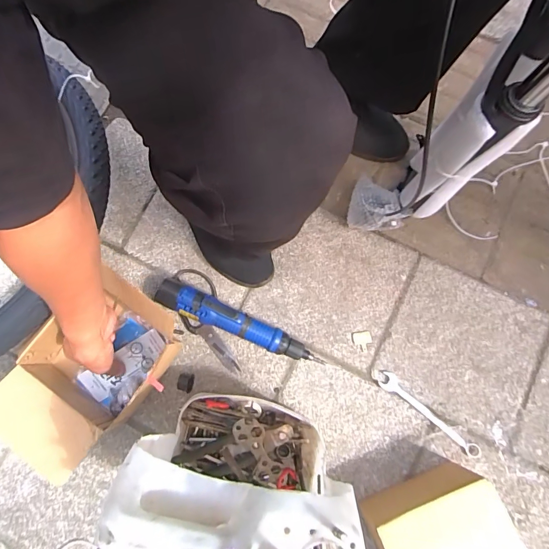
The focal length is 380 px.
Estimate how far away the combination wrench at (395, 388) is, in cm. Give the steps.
Opposite edges: (374, 371), (481, 454)
Real size across the view ≈ 22.7 cm
Apparent size = √((481 - 374)² + (454 - 371)²) = 135 px
Depth = focal length · real size / apparent size = 380 · 22.7 / 135 = 63.9 cm
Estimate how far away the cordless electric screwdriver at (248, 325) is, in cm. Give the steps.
Opposite edges: (158, 284), (323, 363)
Real size across the view ≈ 31.5 cm
Apparent size = √((323 - 158)² + (363 - 284)²) = 183 px
Depth = focal length · real size / apparent size = 380 · 31.5 / 183 = 65.4 cm
